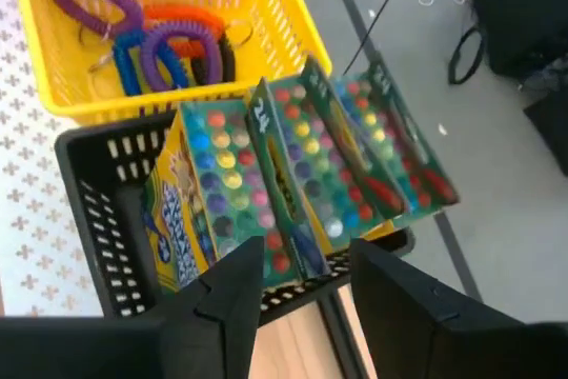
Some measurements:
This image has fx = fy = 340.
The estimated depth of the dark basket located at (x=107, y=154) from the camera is 17.0 cm.
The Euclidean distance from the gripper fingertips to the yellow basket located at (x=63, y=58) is 18.0 cm.
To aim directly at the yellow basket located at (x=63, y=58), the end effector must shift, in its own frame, up.
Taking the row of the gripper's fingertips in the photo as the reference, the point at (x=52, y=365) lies below it.
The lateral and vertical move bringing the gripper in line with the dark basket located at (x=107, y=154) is 9.8 cm left and 1.4 cm up.
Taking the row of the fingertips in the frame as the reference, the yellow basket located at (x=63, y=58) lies above it.
